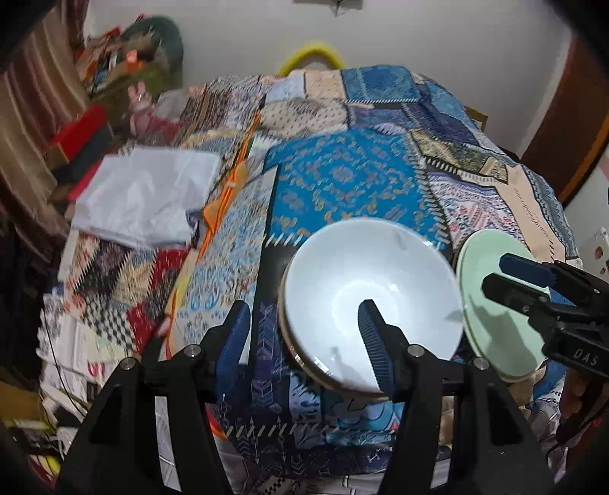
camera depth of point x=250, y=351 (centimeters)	19
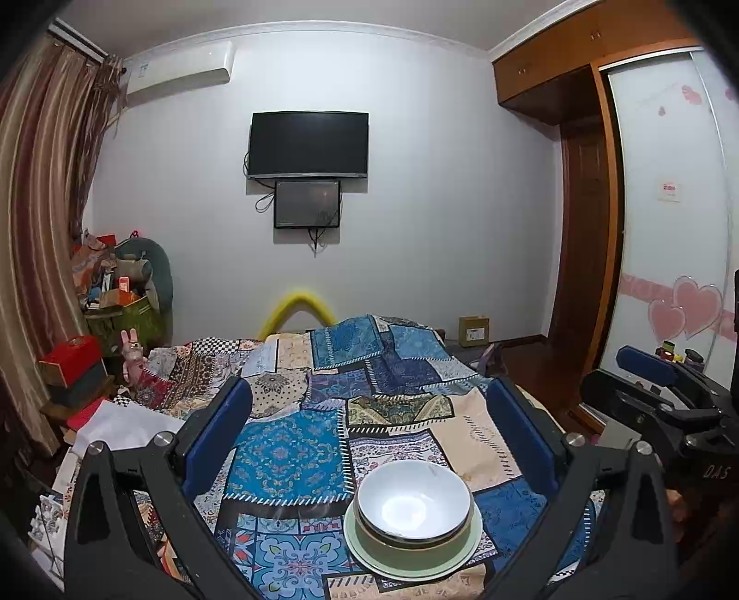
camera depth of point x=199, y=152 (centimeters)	140
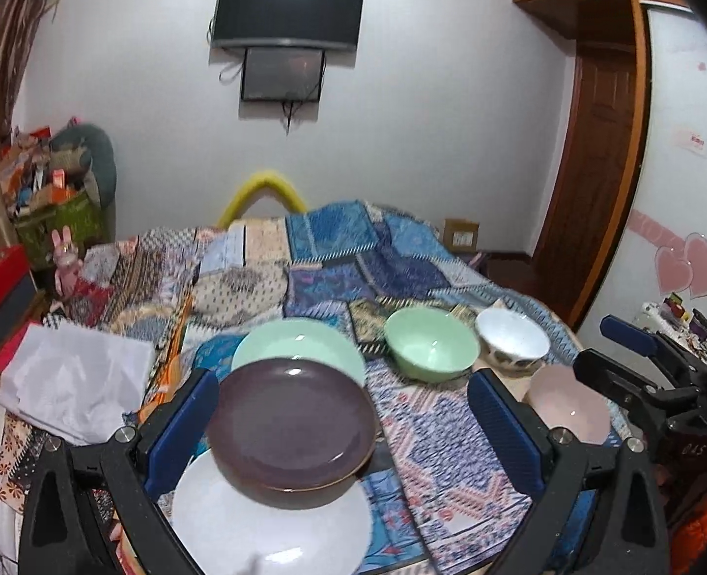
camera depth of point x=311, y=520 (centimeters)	23
